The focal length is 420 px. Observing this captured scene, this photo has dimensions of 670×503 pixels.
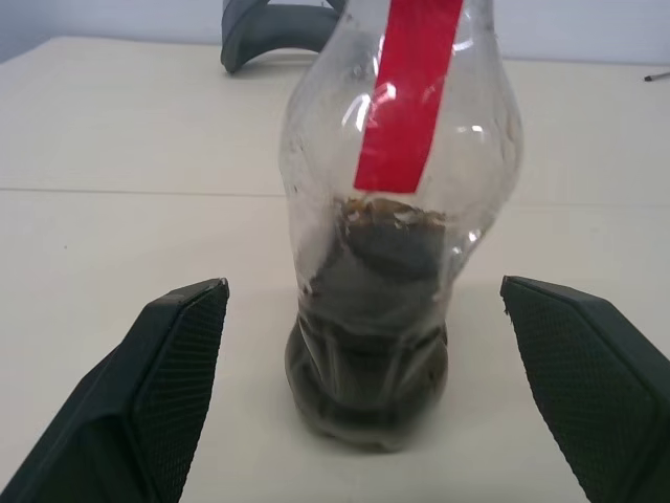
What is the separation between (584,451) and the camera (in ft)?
0.231

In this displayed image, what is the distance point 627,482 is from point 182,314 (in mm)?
76

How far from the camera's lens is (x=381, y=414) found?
0.131m

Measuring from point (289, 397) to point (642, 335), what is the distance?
0.369 feet

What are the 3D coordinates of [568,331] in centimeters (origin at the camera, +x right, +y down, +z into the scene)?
(4.3, 1.4, 7.5)

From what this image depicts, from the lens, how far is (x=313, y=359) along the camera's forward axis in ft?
0.429

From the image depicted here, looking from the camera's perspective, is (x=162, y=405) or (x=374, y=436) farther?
(x=374, y=436)

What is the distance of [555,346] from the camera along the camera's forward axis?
0.257 ft

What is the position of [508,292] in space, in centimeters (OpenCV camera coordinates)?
(4.2, 0.9, 10.0)

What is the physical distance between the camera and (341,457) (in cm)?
14.0

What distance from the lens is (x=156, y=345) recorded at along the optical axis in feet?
0.215

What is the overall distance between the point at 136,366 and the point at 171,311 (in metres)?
0.014

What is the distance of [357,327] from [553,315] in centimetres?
5.0

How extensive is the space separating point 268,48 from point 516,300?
45.2 centimetres

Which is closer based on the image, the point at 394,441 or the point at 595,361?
the point at 595,361

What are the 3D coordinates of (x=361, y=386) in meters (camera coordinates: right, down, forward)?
(0.008, 0.040, 0.125)

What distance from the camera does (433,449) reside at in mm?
142

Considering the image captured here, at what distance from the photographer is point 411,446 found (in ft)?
0.471

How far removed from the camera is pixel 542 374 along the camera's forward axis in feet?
0.272
